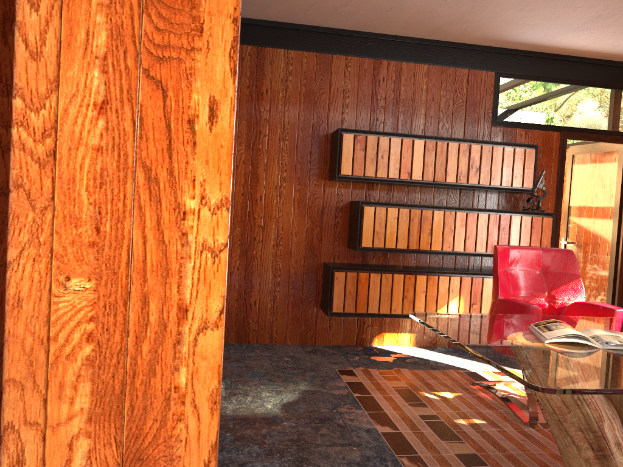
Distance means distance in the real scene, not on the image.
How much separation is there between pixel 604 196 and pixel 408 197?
2.03m

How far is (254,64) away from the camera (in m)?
4.26

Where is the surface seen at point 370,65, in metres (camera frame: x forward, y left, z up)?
(4.41, -0.49, 1.38)

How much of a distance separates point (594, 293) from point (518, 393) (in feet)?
7.17

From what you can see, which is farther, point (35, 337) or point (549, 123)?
point (549, 123)

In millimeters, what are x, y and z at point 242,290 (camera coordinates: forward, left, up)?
(4338, 555, -462)

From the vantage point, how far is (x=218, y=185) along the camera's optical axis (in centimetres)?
88

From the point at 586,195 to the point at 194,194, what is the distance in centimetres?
528

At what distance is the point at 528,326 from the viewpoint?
2486 mm

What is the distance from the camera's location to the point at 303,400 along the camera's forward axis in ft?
10.3

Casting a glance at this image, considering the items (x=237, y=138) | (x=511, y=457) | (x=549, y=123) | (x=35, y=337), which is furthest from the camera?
(x=549, y=123)

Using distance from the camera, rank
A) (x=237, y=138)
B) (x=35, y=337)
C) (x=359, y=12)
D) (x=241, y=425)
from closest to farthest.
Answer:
(x=35, y=337) < (x=241, y=425) < (x=359, y=12) < (x=237, y=138)

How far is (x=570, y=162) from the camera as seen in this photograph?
216 inches

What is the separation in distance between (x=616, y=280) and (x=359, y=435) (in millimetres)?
3449

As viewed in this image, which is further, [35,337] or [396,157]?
[396,157]

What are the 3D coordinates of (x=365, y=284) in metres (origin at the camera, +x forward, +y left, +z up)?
(4.17, -0.42, -0.40)

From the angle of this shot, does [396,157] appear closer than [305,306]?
Yes

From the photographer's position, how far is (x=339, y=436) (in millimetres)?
2665

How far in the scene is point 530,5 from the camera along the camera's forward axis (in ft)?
11.9

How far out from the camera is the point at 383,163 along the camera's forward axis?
4144 mm

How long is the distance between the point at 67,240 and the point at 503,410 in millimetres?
2939

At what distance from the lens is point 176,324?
880 mm

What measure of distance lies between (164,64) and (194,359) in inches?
18.8
